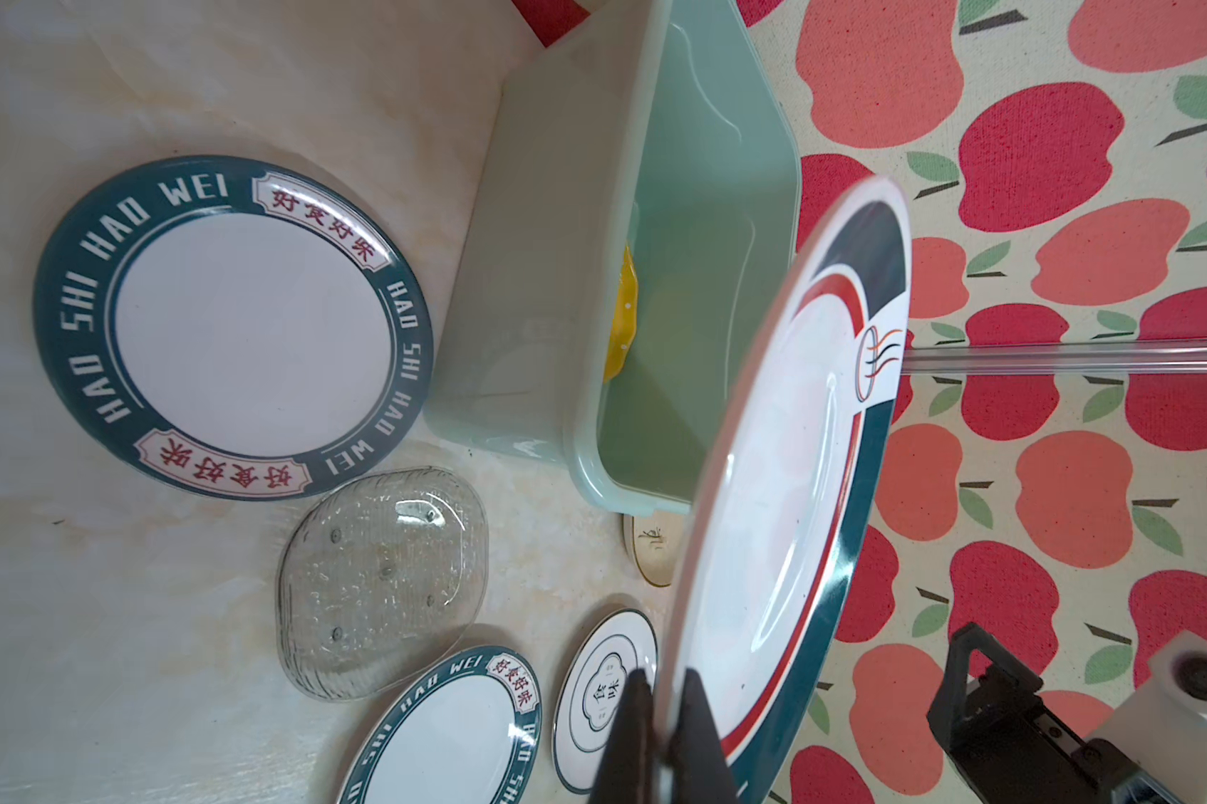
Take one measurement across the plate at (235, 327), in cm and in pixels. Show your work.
Real span ≈ 17.6 cm
Edges: (174, 484), (291, 172)
Apparent span = sqrt((291 - 174)^2 + (484 - 172)^2) = 333 px
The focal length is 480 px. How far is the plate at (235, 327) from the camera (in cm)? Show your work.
Distance from the camera = focal length * real span / apparent span = 480 * 17.6 / 333 = 25.4 cm
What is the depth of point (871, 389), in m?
0.191
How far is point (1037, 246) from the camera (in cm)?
58.6
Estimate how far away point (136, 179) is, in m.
0.231
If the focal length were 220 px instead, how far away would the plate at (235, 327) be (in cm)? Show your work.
Distance from the camera = focal length * real span / apparent span = 220 * 17.6 / 333 = 11.6 cm
